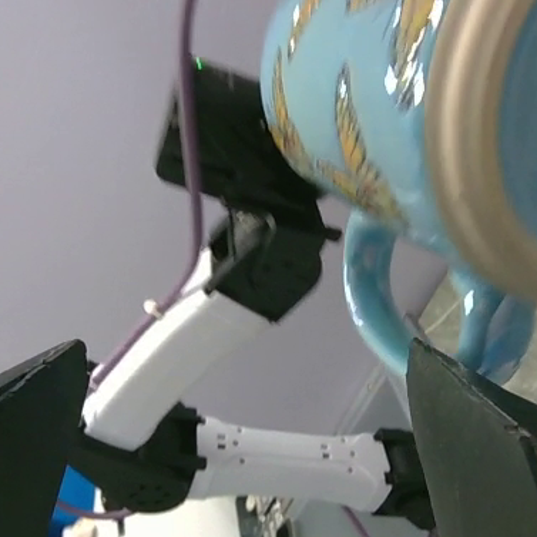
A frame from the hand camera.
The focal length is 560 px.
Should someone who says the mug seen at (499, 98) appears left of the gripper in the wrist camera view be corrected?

yes

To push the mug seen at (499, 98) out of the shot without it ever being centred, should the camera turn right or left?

left

